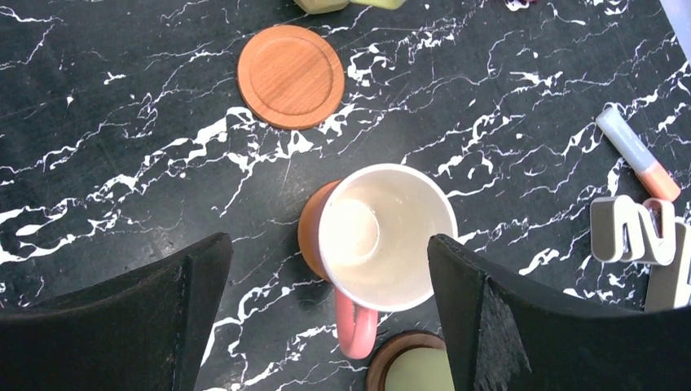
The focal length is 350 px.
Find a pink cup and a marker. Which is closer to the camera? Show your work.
Pink cup: at (372, 216), depth ≈ 29.6 cm
Marker: at (661, 186), depth ≈ 36.4 cm
Compare the depths: 29.6 < 36.4
Closer to the camera: pink cup
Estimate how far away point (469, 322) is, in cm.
10.2
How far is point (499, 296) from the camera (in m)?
0.083
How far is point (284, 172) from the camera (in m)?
0.295
